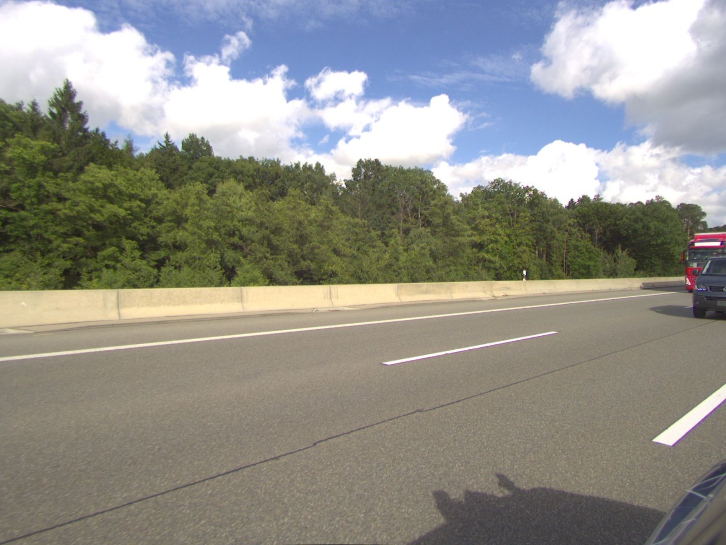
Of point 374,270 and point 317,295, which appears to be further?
point 374,270

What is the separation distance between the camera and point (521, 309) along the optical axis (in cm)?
1618

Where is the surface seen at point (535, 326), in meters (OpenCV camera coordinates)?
(4.37, 1.33, 11.74)

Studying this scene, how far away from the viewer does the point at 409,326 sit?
11233 mm

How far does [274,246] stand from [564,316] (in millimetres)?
33538

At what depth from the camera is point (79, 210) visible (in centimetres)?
3128

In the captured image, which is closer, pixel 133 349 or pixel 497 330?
pixel 133 349

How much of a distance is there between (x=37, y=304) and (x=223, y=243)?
31.6 meters

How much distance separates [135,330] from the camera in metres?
9.79

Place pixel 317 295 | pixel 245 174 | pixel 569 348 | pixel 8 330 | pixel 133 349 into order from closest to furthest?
pixel 133 349 → pixel 569 348 → pixel 8 330 → pixel 317 295 → pixel 245 174

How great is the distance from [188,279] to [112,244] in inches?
339

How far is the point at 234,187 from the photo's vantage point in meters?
60.5

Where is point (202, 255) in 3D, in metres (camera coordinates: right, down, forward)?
(-13.33, -1.32, 36.62)

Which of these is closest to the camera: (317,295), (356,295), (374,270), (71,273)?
(317,295)

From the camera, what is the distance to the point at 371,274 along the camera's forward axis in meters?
46.0

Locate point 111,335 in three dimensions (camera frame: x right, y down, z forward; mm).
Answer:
(-5136, 1244, 8940)

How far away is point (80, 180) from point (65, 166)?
323 cm

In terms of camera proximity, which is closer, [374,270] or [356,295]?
[356,295]

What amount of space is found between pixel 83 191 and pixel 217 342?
118 feet

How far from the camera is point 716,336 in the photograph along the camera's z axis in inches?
415

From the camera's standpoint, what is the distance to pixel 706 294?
14756 mm

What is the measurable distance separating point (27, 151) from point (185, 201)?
41.5 ft

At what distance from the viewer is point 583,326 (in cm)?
1200
